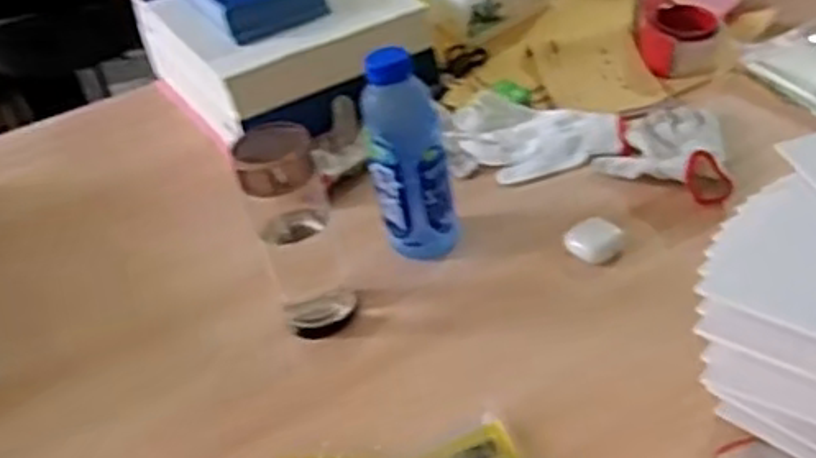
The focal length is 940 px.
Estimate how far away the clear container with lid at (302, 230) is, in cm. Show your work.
Endpoints: (262, 125), (331, 334)
Actual span ≈ 18.8 cm
Span in the image = √((331 - 262)² + (334 - 125)²) = 220 px
Depth = focal length × actual span / span in the image = 940 × 18.8 / 220 = 80.3 cm
